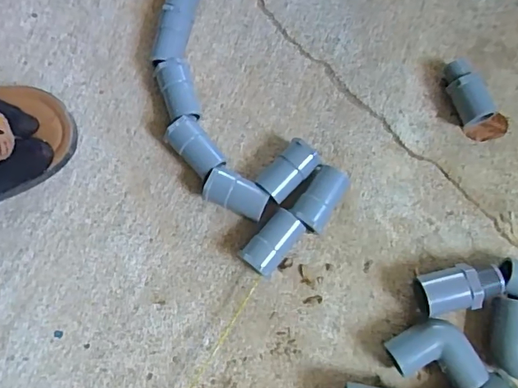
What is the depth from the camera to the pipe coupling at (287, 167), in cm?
41.1
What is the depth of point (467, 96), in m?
0.413
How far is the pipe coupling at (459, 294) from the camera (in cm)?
38.4
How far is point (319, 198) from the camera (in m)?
0.391
